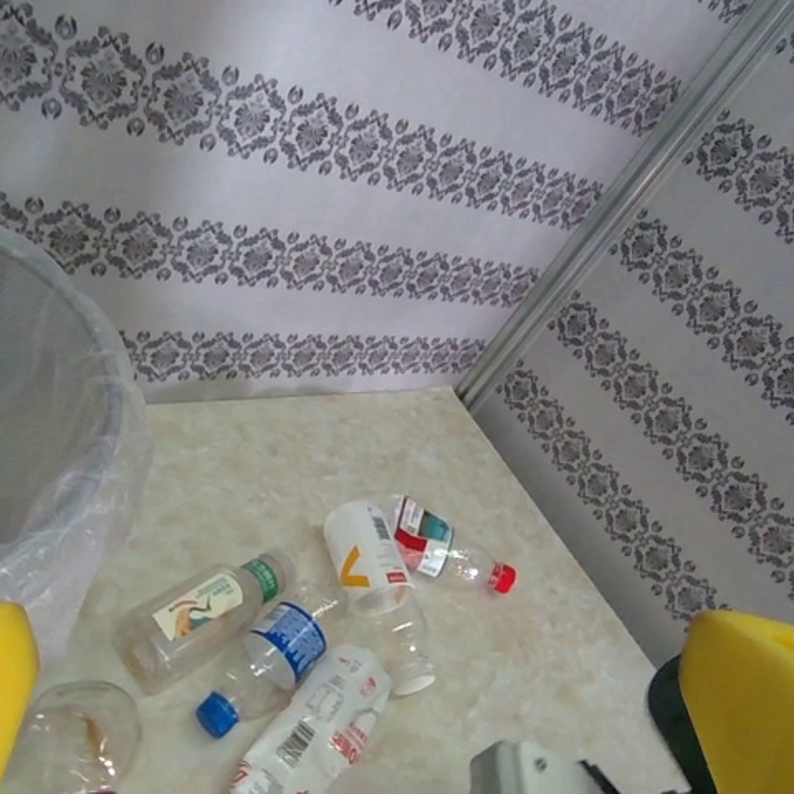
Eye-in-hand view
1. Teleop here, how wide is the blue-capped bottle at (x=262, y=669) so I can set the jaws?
2.3 inches wide.
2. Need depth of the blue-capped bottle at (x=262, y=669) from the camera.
The depth is 20.6 inches.
